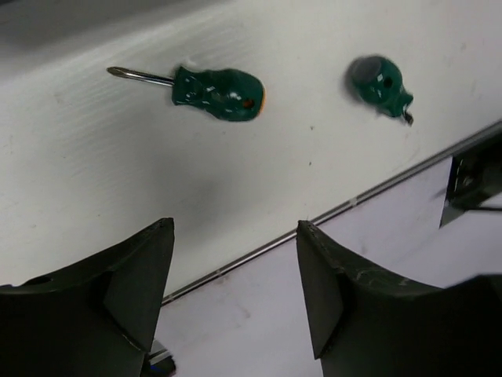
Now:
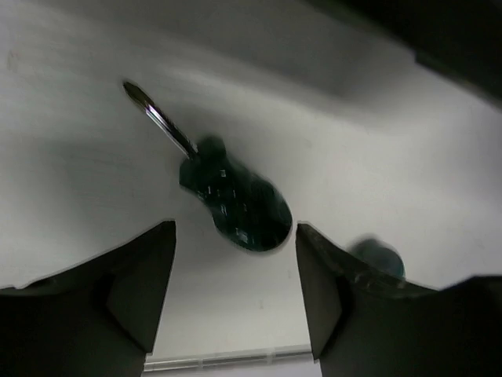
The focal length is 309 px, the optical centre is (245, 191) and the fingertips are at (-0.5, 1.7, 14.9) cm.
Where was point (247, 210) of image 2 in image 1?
[219, 94]
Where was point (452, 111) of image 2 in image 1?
out of view
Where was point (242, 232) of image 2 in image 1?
[226, 109]
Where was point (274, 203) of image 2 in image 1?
[235, 78]
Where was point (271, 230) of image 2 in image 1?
[245, 95]
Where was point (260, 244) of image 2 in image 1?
[243, 108]
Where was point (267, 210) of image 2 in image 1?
[233, 85]
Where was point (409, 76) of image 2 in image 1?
out of view
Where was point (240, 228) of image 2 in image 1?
[225, 107]
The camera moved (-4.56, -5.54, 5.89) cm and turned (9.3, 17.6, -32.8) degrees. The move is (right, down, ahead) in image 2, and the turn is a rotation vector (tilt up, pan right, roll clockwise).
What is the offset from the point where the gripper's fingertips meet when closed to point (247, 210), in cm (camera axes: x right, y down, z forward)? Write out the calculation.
Match in image 1: (219, 94)
Lens distortion: small
Corrected for the turn = (219, 94) rotated by (-9.3, -17.6, 32.8) degrees = (171, 116)
Shift in y = 116 − 210 = -94 px
Pixels from centre = 116 − 191 = -75 px
Depth = (focal length × move down − pixels from centre × move ahead) / shift = (309 × (-5.54) − (-75) × 5.89) / (-94) = (-1711.86 − (-441.75)) / (-94) = -1270.11 / (-94) = 13.5 cm
Right of the camera = (x − centre x) × depth / focal length = (247 − 245) × 13.5 / 309 = 0.1 cm
Down from the camera = (y − centre y) × depth / focal length = (210 − 191) × 13.5 / 309 = 0.8 cm
From the fingertips = (right, down, depth) − fingertips = (0.1, 0.8, 13.5) − (-0.5, 1.7, 14.9) = (0.6, -0.9, -1.4) cm
Would closing now pinch that exact spot? maybe
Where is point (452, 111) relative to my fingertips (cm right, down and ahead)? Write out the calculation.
Match in image 1: out of view, so can't triangulate
Depth ≈ 17.2 cm
Right of the camera ≈ 11.7 cm
Down from the camera ≈ -4.5 cm
From the fingertips = (right, down, depth) − fingertips = (11.7, -4.5, 17.2) − (-0.5, 1.7, 14.9) = (12.2, -6.2, 2.3) cm
Would closing now pinch that exact spot? no
